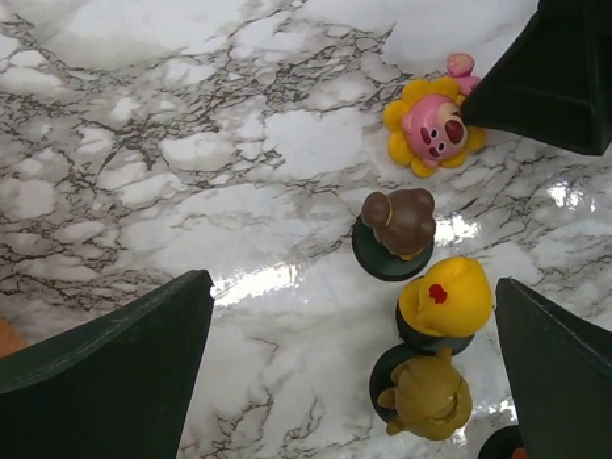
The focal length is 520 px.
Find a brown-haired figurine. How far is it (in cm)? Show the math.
Pixel: (418, 392)
Opposite edges: (418, 435), (423, 353)
Size in the image = √((423 - 418)² + (435 - 353)²) = 82 px
Physical size ≈ 3.7 cm
Depth = focal length × physical size / size in the image = 520 × 3.7 / 82 = 23.5 cm
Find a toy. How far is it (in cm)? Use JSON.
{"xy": [392, 241], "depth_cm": 24.7}
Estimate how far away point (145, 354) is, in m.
0.108
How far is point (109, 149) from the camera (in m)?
0.286
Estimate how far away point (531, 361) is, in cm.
11.9
